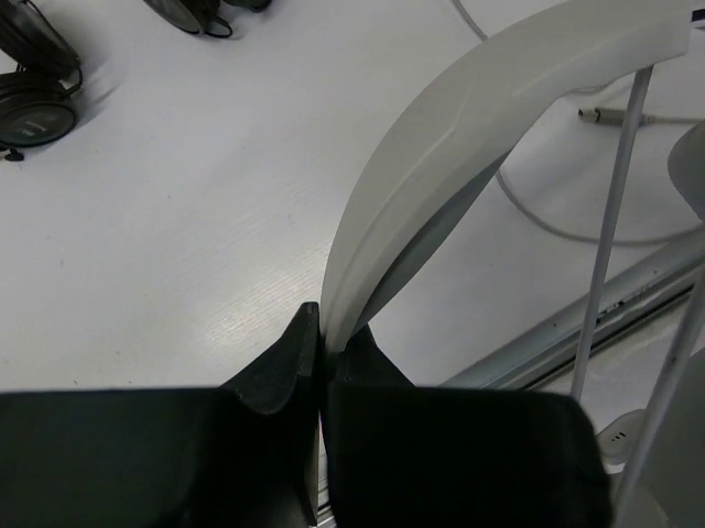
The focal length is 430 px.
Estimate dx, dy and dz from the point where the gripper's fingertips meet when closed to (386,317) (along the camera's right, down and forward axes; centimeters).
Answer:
(3.4, 2.5, 21.4)

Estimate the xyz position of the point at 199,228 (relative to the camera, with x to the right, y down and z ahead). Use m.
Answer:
(-0.134, -0.035, 0.378)

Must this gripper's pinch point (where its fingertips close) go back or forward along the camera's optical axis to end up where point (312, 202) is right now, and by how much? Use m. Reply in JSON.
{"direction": "forward", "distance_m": 0.218}

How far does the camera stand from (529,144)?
348mm

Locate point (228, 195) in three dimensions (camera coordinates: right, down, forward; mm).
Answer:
(-107, -63, 375)

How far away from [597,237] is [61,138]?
1.552 ft

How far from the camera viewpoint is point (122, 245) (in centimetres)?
38.6

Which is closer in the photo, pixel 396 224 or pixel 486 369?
pixel 396 224

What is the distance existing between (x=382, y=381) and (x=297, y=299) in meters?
0.29

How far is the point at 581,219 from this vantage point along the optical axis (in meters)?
0.34

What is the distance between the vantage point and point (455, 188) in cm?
8.9

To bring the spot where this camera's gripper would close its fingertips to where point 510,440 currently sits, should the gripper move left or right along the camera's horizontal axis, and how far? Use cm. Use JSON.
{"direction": "right", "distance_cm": 1.8}

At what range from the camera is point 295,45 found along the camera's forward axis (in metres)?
0.37

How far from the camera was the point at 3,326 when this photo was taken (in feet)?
1.31

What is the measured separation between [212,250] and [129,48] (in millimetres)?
196

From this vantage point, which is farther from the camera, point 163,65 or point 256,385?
point 163,65

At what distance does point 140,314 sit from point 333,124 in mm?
239

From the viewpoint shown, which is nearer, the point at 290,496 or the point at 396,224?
the point at 290,496

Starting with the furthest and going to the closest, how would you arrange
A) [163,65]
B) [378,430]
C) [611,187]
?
[163,65] > [611,187] > [378,430]

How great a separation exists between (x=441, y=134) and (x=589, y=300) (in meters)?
0.31

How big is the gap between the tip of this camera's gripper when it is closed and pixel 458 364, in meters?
0.24

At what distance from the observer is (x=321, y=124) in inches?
14.38

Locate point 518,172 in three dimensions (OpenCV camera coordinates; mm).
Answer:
(134, -78, 350)

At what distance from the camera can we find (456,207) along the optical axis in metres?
0.10

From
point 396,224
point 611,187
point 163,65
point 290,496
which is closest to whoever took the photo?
point 290,496

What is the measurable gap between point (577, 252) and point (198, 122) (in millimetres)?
337

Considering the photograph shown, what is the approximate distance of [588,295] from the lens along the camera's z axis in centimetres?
34.6
